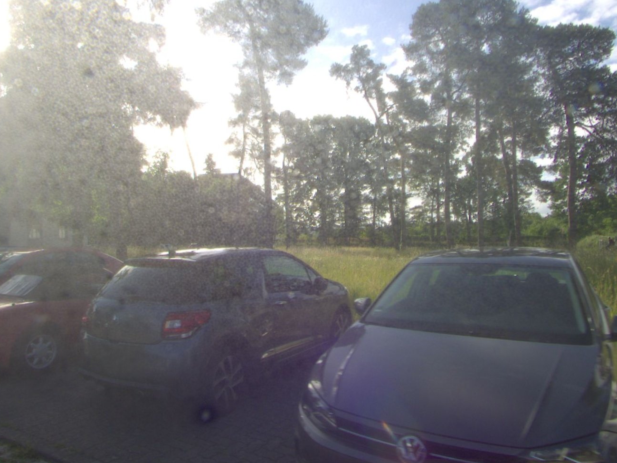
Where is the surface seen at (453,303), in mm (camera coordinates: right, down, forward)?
(1267, 609, 4193)

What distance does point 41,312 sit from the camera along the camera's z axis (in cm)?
530

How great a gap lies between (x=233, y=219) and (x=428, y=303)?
180 ft

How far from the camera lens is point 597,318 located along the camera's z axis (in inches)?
116

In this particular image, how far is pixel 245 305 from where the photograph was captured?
4.47m

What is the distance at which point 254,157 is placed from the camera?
59679 mm

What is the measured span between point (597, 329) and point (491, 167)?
52.5 m

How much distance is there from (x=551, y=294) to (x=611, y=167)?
42.4m

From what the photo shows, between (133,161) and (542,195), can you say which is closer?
(133,161)

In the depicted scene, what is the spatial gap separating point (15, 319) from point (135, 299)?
213cm

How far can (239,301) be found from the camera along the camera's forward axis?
4.34 m

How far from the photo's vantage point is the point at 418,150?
5718cm

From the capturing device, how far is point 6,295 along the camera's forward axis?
18.2ft

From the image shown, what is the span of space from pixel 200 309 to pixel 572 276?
2.90 metres

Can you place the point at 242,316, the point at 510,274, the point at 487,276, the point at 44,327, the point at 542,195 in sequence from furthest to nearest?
1. the point at 542,195
2. the point at 44,327
3. the point at 242,316
4. the point at 510,274
5. the point at 487,276

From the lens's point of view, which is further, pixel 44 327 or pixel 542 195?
pixel 542 195

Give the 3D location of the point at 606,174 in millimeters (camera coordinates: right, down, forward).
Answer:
(25075, -4542, 41565)

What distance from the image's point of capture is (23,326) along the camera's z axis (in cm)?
508

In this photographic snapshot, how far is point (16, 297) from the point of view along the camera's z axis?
213 inches

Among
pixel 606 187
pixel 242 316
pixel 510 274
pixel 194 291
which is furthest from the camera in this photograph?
pixel 606 187

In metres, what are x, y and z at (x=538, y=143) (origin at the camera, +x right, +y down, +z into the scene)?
(22.37, -8.20, 47.81)

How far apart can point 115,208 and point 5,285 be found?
13.9m

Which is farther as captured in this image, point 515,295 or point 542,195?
point 542,195
